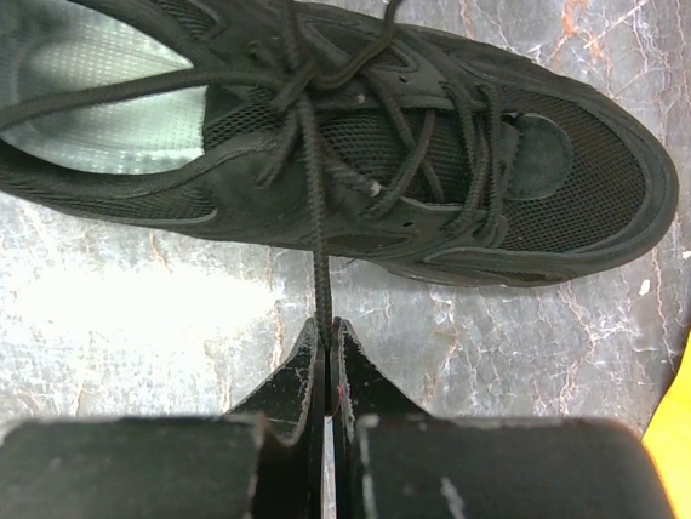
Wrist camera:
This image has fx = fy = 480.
Please report how much more distance separates the camera from pixel [687, 66] than from pixel [247, 113]. [centimetres] Leave out the unit.
Answer: 11.9
Please report how much more distance separates the camera from pixel [687, 480] than from pixel [376, 505]. [centimetres] Leave out the unit.
Answer: 20.4
Estimate depth: pixel [129, 15]. [centimetres] Leave out the unit.
Answer: 12.7
Along the viewing direction, how far away is pixel [285, 143]? [centimetres] Leave out the unit.
Answer: 11.1
Along the viewing direction, how far away is pixel [249, 90]? [centimetres] Leave out the unit.
Answer: 11.5
Between pixel [247, 113] and pixel [687, 480], how far is it? [centimetres] Leave out the unit.
Answer: 27.2
Pixel [249, 90] to pixel [129, 15], how far? [centimetres] Leave out the unit.
Answer: 4.5
